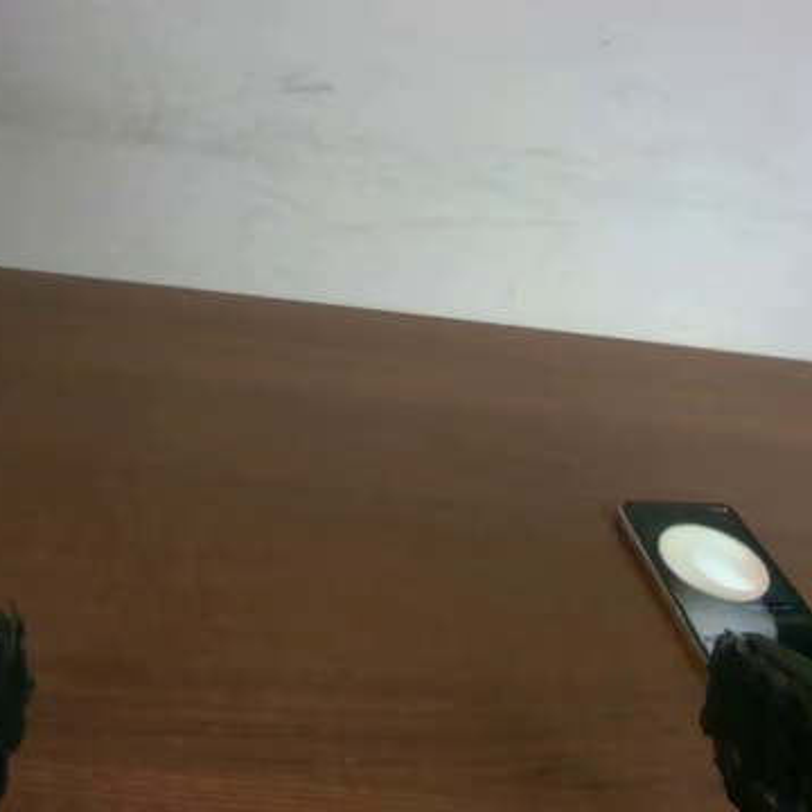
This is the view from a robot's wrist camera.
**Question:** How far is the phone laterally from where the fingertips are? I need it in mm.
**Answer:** 175 millimeters right or so.

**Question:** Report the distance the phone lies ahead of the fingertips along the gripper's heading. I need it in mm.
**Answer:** That'd be 230 millimeters.

